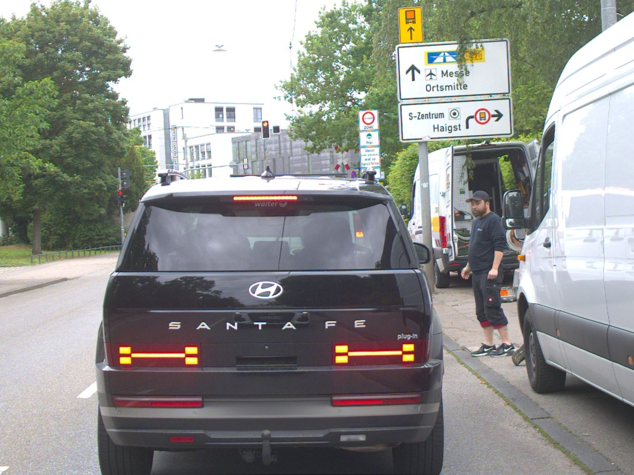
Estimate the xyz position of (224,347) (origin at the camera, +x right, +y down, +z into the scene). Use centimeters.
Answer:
(-46, 54, 668)

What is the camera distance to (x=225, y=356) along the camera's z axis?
663 centimetres

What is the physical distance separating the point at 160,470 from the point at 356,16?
57.4m

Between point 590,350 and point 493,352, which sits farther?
point 493,352

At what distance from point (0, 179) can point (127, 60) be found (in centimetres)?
2426

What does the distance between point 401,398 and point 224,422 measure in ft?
3.12

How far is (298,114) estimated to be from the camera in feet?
216

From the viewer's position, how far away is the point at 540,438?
30.0ft

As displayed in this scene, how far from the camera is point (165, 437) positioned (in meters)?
6.67

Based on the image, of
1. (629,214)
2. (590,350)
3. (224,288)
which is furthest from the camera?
(590,350)

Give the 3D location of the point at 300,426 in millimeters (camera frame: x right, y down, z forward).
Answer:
(-80, 927, 6684)

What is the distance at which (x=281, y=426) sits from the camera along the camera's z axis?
6.68 metres

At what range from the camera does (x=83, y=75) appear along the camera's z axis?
59756 millimetres

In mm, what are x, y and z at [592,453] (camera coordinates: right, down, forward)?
(1715, 1338, 8475)

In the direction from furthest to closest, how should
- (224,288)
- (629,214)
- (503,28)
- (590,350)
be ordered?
(503,28)
(590,350)
(629,214)
(224,288)

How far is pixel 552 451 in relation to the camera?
872cm

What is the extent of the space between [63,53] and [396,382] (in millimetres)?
54675

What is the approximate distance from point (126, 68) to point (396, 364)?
183 ft

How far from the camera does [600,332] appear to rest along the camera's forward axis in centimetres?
842

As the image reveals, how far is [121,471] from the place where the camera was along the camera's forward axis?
7396 millimetres

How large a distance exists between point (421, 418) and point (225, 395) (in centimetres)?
98

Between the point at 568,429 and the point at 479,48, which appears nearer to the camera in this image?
the point at 568,429
